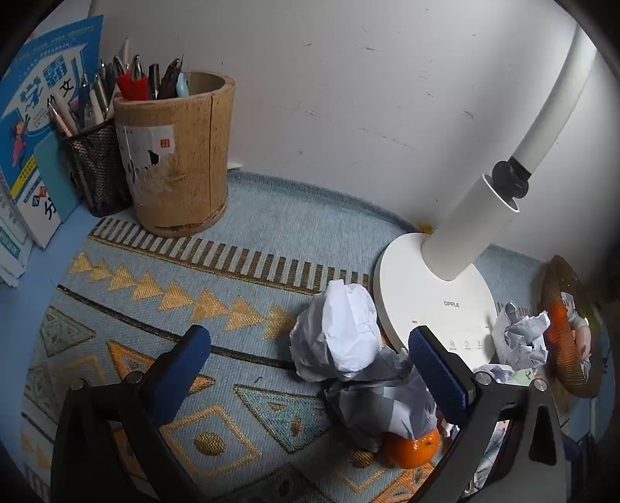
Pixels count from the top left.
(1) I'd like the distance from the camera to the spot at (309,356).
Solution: 13.9 centimeters
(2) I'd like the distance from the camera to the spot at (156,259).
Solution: 18.6 centimeters
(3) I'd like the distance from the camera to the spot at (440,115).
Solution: 17.0 centimeters
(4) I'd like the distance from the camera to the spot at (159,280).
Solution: 17.6 centimeters
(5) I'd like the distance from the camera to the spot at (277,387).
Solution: 15.3 centimeters
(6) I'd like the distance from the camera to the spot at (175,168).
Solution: 15.2 centimeters
